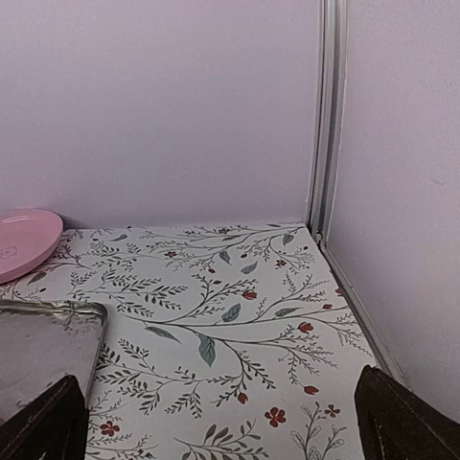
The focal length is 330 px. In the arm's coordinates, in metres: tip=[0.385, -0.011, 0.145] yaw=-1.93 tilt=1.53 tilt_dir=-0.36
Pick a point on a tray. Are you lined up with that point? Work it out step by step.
Tray: at (7, 350)
Spot straight below the gripper: below the image
Gap right in the image ≈ -0.213 m
Gap up in the image ≈ 0.120 m
Image right, in the arm's axes = (cos(yaw), sin(yaw)) = (cos(-1.93), sin(-1.93)) = (-0.352, -0.936)
Image up, in the arm's axes = (-sin(yaw), cos(yaw)) = (0.936, -0.352)
Move = gap right × image right + gap up × image up = -0.213 × (-0.352, -0.936) + 0.120 × (0.936, -0.352) = (0.187, 0.157) m
Target = tip + move = (0.385, -0.011) + (0.187, 0.157) = (0.572, 0.146) m
Distance to move = √(0.187² + 0.157²) = 0.244 m
Lined up (within 0.02 m)? 0.244 ≥ 0.02, so no
